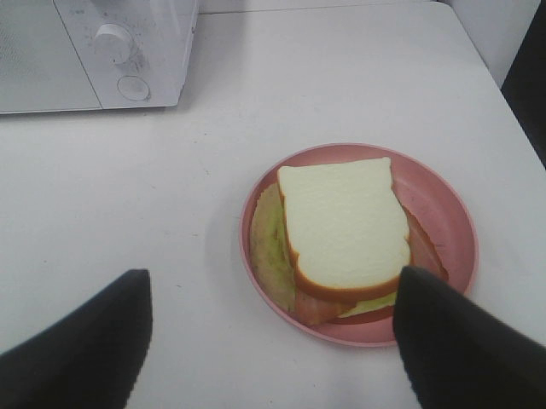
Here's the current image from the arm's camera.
**Is the round button at <133, 89>'s center x pixel coordinate greater than the sandwich's?
[A] no
[B] yes**
A

**Suppose the gripper picks items starting from the bottom of the frame and working up. Which of the sandwich or the round button at <133, 89> does it pick first?
[A] the sandwich
[B] the round button**
A

